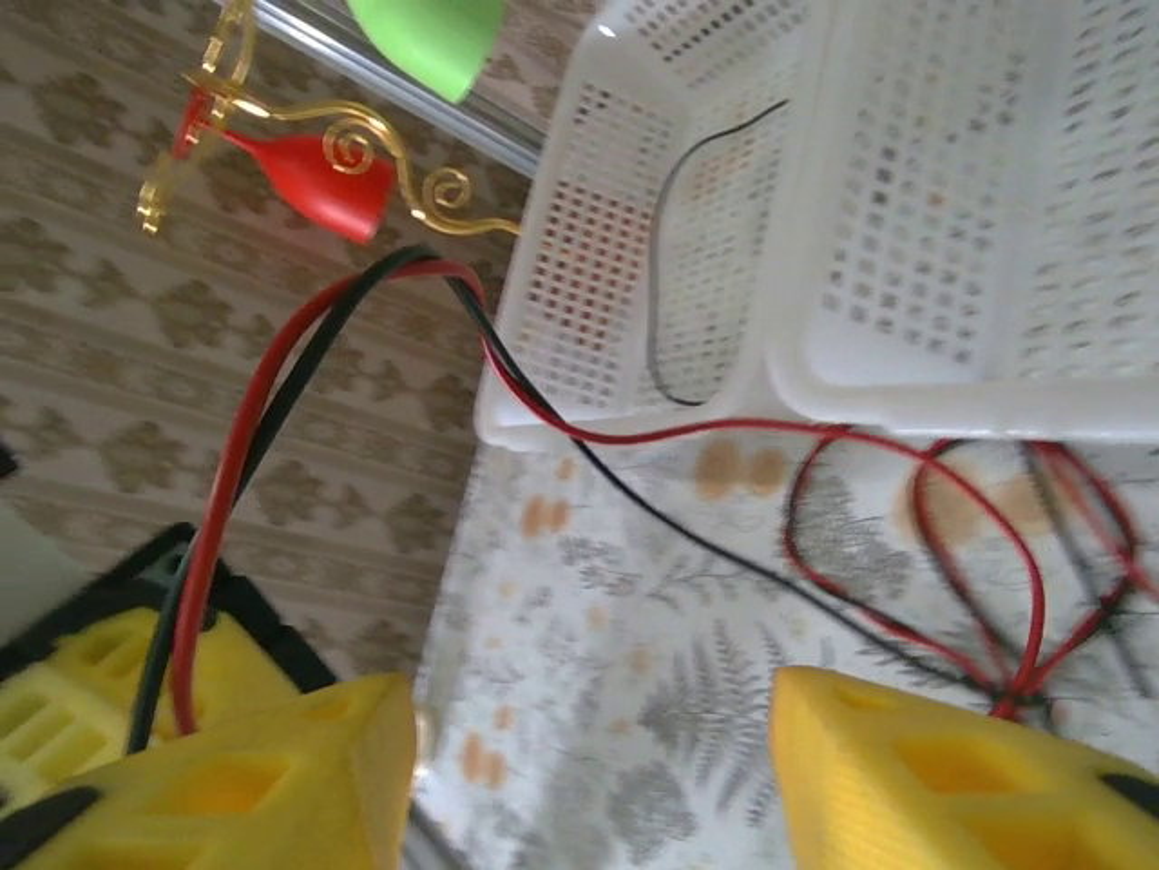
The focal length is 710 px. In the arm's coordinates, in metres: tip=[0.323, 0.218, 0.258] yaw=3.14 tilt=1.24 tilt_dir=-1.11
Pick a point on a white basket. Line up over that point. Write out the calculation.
White basket: pixel (971, 254)
Going straight down, the gripper lands: right of the picture
Gap right in the picture ≈ 0.009 m, after correcting for the viewing angle (in raw pixels, the point is left of the landing spot)
Gap up in the picture ≈ 0.210 m
Picture right, in the arm's axes = (cos(yaw), sin(yaw)) = (cos(3.14), sin(3.14)) = (-1.000, 0.002)
Picture up, in the arm's axes = (-sin(yaw), cos(yaw)) = (-0.002, -1.000)
Move = gap right × picture right + gap up × picture up = 0.009 × (-1.000, 0.002) + 0.210 × (-0.002, -1.000) = (-0.009, -0.210) m
Target = tip + move = (0.323, 0.218) + (-0.009, -0.210) = (0.314, 0.008) m
Distance to move = √((-0.009)² + (-0.210)²) = 0.210 m
Lined up to begin with (within 0.02 m)? 0.210 ≥ 0.02, so no
